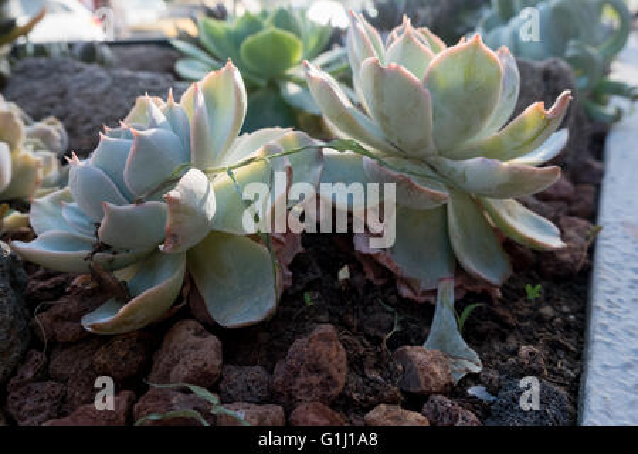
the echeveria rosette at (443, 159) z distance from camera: 18.8 inches
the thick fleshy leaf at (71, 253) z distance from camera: 17.0 inches
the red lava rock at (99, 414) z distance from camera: 15.2 inches
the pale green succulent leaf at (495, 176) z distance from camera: 17.9 inches
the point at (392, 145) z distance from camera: 19.0 inches
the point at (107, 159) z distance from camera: 17.2 inches
